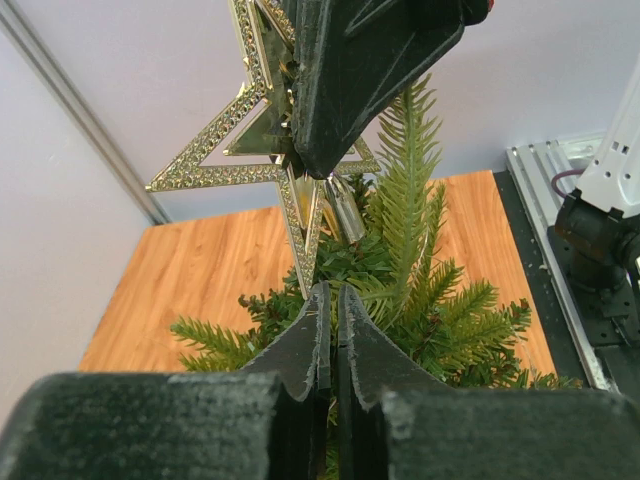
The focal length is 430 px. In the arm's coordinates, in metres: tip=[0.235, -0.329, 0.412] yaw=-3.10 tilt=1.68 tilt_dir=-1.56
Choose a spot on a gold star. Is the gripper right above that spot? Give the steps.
Gold star: pixel (264, 29)
Going straight down, the gripper lands at: (334, 294)
Offset right in the image ≈ 0.008 m, ignoring height (the point only appears left of the landing spot because of the viewpoint)
Offset up in the image ≈ 0.010 m
Image right, in the arm's axes = (cos(yaw), sin(yaw)) = (cos(-3.10), sin(-3.10)) = (-0.999, -0.042)
Image up, in the arm's axes = (-sin(yaw), cos(yaw)) = (0.042, -0.999)
Move = offset right * image right + offset up * image up = 0.008 * (-0.999, -0.042) + 0.010 * (0.042, -0.999) = (-0.008, -0.010) m
New position = tip + move = (0.235, -0.329) + (-0.008, -0.010) = (0.227, -0.339) m
Length of the move = sqrt((-0.008)^2 + (-0.010)^2) = 0.013 m
Lined up (within 0.02 m)? 0.013 < 0.02, so yes
